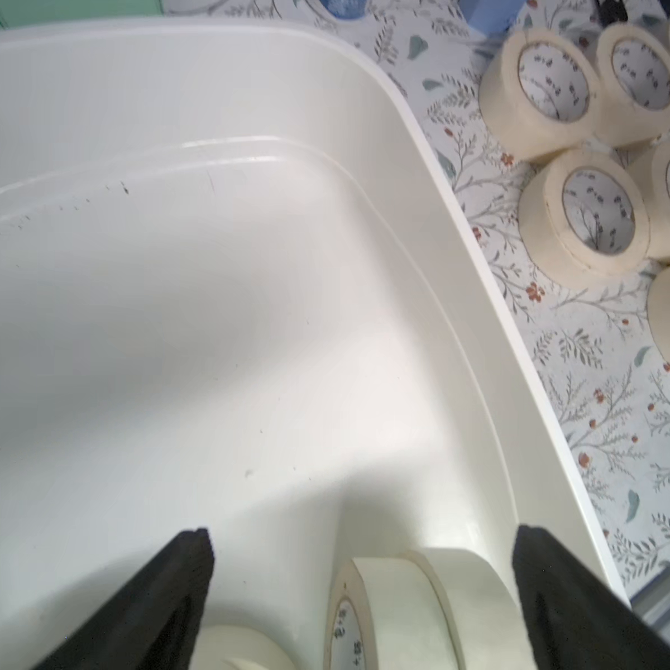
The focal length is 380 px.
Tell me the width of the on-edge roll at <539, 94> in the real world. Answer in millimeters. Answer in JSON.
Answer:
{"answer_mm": 118}
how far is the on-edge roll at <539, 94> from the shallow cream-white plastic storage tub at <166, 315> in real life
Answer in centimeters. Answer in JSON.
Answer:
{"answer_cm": 39.3}
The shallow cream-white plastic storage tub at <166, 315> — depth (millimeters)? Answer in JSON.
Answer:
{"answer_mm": 254}
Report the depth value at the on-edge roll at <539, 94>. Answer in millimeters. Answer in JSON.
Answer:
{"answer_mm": 373}
